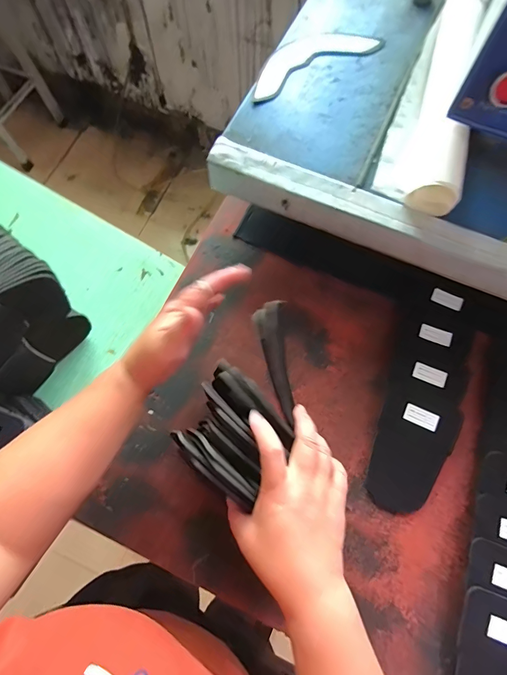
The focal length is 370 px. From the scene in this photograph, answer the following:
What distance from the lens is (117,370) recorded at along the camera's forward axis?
14.76 inches

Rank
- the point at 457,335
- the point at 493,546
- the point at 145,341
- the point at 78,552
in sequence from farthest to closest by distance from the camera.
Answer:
the point at 78,552 > the point at 457,335 > the point at 493,546 > the point at 145,341

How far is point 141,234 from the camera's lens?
1.525 metres

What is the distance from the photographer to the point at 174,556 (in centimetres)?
42.4

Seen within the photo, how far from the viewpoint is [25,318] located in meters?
0.472

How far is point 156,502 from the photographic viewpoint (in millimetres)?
442

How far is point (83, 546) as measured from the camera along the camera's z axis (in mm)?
1178

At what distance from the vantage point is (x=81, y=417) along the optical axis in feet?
1.193

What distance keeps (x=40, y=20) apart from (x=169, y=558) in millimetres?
1801

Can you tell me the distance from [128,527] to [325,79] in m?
0.613

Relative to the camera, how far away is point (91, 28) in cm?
128.6

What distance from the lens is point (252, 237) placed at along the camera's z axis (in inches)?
21.78

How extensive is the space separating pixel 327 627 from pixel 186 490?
224 mm

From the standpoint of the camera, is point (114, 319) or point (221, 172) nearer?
point (221, 172)

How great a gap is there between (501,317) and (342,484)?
33.4 centimetres

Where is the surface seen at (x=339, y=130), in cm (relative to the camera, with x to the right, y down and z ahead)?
(10.7, -25.8, 45.8)

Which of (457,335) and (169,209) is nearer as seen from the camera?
(457,335)

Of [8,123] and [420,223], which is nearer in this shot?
[420,223]

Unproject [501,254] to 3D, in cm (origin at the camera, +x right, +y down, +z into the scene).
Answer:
(26.6, -8.9, 39.4)

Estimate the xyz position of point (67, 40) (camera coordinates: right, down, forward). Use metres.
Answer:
(-0.692, -1.109, 1.373)

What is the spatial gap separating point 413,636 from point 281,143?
1.895ft

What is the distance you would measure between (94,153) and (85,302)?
121.8 cm

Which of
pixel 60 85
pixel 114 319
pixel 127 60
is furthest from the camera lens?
pixel 60 85
